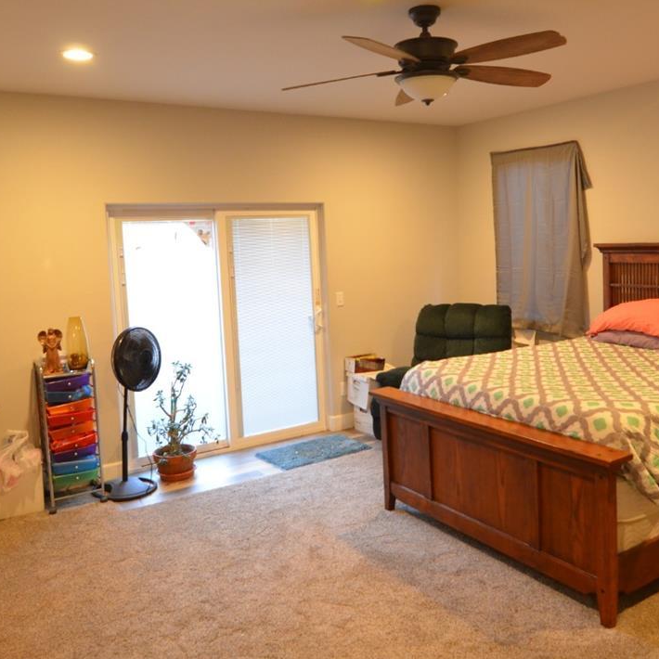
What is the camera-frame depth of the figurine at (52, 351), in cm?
409.7
